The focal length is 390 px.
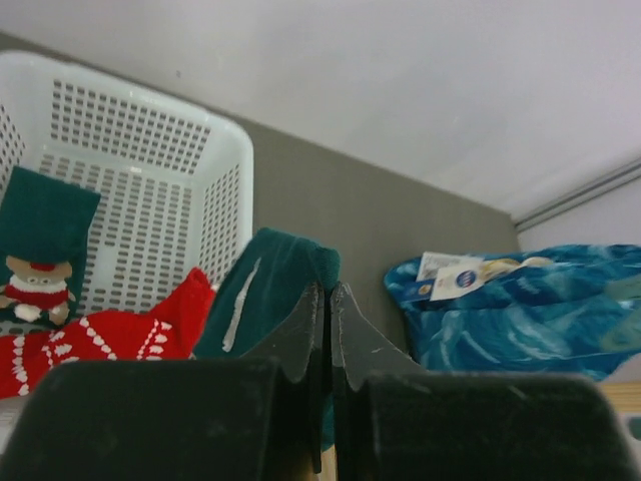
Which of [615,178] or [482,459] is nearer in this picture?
[482,459]

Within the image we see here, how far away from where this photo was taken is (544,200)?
3.024 feet

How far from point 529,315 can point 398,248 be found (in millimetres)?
302

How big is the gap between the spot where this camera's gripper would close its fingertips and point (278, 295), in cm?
2.5

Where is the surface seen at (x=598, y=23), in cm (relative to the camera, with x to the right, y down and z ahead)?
(36.4, -29.0, 51.6)

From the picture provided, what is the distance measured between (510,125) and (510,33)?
19.5 cm

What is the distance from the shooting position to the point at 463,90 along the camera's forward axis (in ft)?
1.995

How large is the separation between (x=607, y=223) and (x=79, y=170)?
0.959 meters

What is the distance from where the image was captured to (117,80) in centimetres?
42.1

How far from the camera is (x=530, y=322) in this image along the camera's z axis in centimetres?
42.1

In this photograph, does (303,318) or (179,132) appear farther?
(179,132)

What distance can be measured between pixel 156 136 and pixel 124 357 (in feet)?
0.843

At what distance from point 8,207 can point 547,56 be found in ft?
2.276

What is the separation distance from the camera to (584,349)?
1.272 ft

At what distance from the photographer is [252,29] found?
1.631 ft

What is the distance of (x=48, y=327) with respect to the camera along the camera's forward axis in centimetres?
37.9

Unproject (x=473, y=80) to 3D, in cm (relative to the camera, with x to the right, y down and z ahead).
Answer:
(22.5, -24.4, 59.1)

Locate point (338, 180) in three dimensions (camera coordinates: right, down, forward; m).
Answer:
(0.022, -0.106, 0.689)

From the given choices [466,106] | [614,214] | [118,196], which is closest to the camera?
[118,196]

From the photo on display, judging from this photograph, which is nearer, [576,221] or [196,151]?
[196,151]

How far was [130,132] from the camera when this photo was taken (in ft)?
1.507

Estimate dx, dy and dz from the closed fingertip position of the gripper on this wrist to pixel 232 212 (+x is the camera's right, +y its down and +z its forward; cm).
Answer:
(-10.9, -5.2, 30.5)

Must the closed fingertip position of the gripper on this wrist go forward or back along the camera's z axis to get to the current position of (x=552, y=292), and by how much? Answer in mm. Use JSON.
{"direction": "forward", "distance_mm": 260}

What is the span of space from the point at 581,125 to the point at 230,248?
65.5cm

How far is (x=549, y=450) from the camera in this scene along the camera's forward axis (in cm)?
2.9

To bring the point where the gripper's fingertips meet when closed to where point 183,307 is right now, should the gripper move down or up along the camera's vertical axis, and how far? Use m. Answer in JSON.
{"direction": "down", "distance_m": 0.054}

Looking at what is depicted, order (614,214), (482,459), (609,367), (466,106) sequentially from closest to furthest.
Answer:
(482,459) < (609,367) < (466,106) < (614,214)
